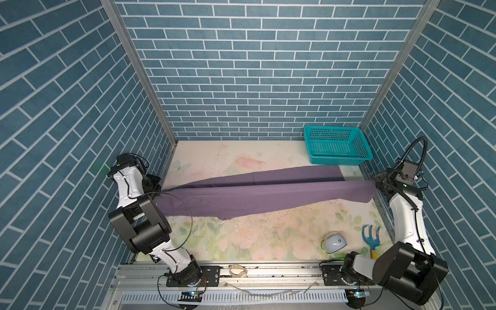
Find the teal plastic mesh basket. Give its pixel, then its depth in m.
(324, 145), 1.225 m
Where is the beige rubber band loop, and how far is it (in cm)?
(242, 272), 75.2 cm
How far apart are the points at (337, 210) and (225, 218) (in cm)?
54.9
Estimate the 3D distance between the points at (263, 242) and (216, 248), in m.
0.207
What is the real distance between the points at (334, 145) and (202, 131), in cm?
85.2
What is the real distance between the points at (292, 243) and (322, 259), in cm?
13.5
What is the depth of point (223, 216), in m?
0.904
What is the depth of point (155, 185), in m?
0.767
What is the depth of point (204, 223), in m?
0.893
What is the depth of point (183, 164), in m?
1.113
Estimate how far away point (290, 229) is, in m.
0.875
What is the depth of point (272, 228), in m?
0.882
